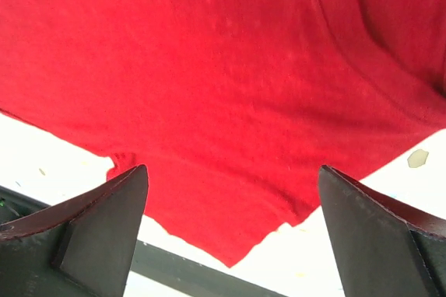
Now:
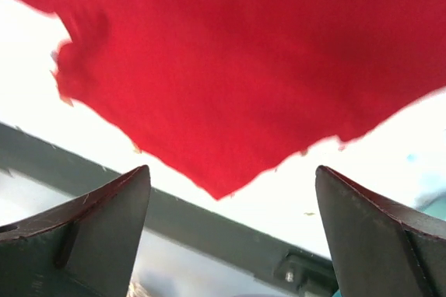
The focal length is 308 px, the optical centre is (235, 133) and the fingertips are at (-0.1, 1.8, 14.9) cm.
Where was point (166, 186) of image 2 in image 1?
[191, 256]
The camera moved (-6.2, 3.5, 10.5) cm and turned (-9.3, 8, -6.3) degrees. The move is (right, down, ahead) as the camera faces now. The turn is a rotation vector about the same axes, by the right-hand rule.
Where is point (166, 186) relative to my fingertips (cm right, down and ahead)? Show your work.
Match in image 1: (191, 256)
Lens distortion: small
With the camera's turn undone = (191, 256) rotated by (9.3, -8, 6.3) degrees = (139, 196)
Parallax in x = 139 - 166 = -27 px
Pixels from centre = 139 - 235 = -96 px
Depth = (focal length · move right - pixels from centre · move ahead) / parallax = (308 · (-6.2) - (-96) · 10.5) / (-27) = (-1909.6 - (-1008)) / (-27) = -901.6 / (-27) = 33.4 cm
Right of the camera = (x - centre x) · depth / focal length = (166 - 235) · 33.4 / 308 = -7.5 cm
Down from the camera = (y - centre y) · depth / focal length = (186 - 133) · 33.4 / 308 = 5.7 cm
From the fingertips = (right, down, depth) - fingertips = (-7.5, 5.7, 33.4) - (-0.1, 1.8, 14.9) = (-7.4, 3.9, 18.5) cm
Between the fingers? no
